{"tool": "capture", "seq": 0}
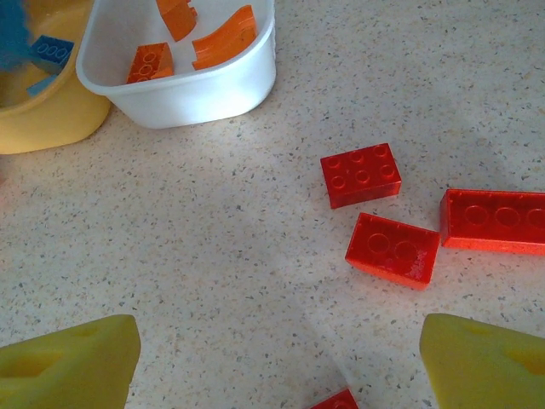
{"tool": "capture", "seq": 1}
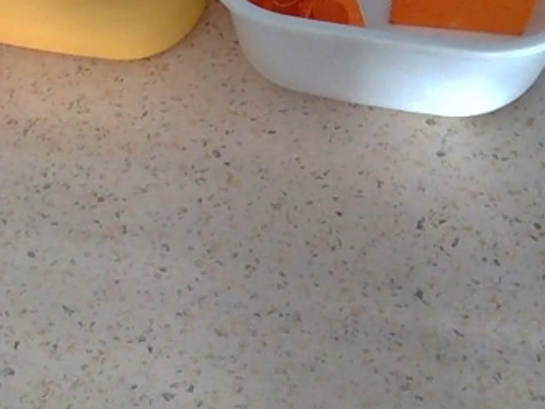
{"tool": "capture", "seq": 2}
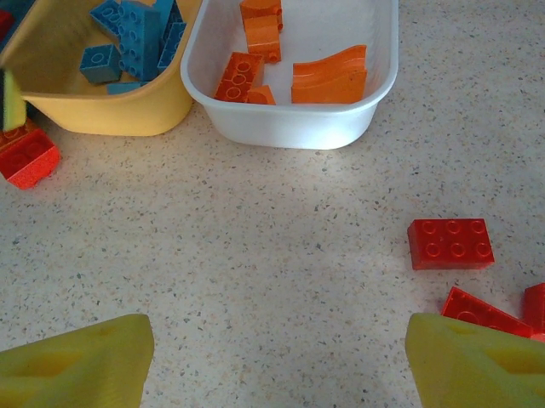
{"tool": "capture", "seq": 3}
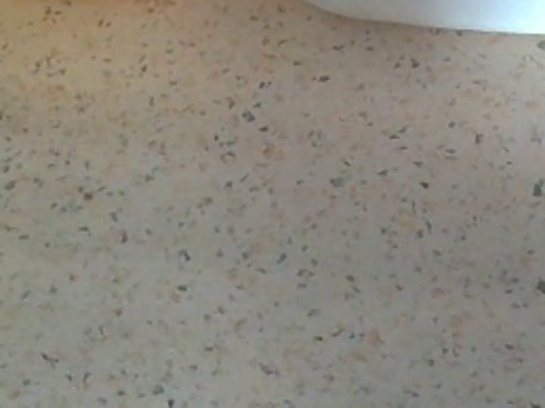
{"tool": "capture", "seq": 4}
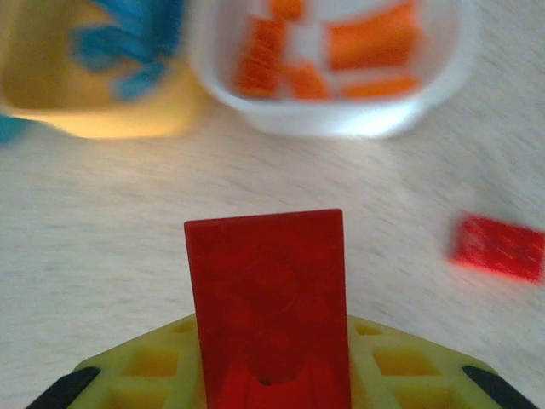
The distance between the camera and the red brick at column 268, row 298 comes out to 6.6 cm.
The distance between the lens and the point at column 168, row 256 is 25.4 cm.
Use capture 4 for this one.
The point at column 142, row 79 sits 24.8 cm from the camera.
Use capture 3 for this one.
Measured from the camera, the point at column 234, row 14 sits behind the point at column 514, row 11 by 5.2 cm.
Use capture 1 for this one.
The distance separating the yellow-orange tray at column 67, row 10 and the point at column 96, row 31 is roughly 1.9 cm.
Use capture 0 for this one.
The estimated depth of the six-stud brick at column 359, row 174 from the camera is 21.9 cm.
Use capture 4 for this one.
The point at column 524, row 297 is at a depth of 20.7 cm.
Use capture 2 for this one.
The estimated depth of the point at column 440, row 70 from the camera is 31.5 cm.
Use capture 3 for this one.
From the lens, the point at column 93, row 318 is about 26.2 cm away.
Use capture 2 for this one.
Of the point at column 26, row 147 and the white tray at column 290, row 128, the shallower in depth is the white tray at column 290, row 128.
